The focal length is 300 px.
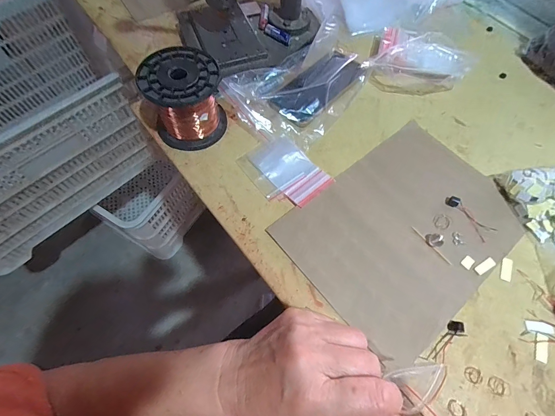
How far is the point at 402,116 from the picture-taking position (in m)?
0.458

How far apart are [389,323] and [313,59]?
15.45 inches

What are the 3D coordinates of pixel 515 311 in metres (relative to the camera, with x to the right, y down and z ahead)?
(0.262, 0.114, 0.333)

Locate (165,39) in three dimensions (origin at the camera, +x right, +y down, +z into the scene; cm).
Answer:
(-20.0, -30.1, 54.0)

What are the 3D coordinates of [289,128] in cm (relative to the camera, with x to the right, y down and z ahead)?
(1.6, -11.3, 42.7)

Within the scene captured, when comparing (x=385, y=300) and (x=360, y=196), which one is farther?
(x=360, y=196)

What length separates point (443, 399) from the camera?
0.293 metres

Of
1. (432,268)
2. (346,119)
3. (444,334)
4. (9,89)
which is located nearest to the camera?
(444,334)

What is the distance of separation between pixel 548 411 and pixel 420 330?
13.2cm

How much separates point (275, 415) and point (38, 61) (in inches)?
46.53

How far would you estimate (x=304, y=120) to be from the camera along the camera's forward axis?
0.433 metres

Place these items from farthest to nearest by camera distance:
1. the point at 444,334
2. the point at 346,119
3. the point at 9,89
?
the point at 9,89 > the point at 346,119 > the point at 444,334

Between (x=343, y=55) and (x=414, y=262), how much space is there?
351 mm

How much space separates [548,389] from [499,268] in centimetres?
12.2

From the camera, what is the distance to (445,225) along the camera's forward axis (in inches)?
14.82

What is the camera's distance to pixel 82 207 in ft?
2.588

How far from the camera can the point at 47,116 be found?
1.923 ft

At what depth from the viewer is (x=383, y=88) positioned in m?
0.488

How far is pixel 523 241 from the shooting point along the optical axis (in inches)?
14.52

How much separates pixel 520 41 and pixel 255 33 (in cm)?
47.0

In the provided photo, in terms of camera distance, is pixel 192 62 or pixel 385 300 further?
pixel 192 62

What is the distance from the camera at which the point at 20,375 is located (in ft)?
0.854

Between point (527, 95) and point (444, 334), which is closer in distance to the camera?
point (444, 334)
